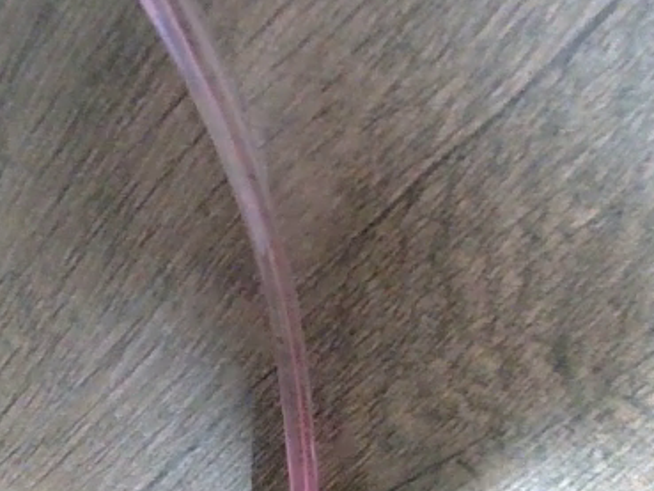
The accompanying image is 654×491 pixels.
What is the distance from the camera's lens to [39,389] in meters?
0.087

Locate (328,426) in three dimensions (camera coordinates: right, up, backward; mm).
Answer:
(0, -23, -87)

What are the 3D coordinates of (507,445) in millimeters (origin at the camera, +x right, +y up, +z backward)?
(23, -25, -87)

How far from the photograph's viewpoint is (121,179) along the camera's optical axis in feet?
0.247

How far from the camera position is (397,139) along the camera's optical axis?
2.84 inches

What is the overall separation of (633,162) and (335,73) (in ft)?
0.103

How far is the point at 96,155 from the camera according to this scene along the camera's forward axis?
7.4cm

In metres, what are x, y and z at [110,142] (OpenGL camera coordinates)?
(-0.023, 0.011, -0.074)

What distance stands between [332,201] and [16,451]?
57mm

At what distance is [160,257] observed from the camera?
79 millimetres

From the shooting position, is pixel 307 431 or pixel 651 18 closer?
pixel 651 18

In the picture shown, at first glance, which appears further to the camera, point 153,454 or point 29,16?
point 153,454

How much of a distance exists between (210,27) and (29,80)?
2.0 cm

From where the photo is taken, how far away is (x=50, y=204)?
0.077 m

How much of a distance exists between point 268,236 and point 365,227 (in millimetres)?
11

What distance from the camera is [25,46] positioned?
7.0 cm

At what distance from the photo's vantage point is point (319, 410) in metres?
0.086

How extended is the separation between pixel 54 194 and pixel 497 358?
0.178ft

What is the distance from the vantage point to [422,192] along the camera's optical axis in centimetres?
7.4

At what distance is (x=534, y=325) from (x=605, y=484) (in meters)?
0.026
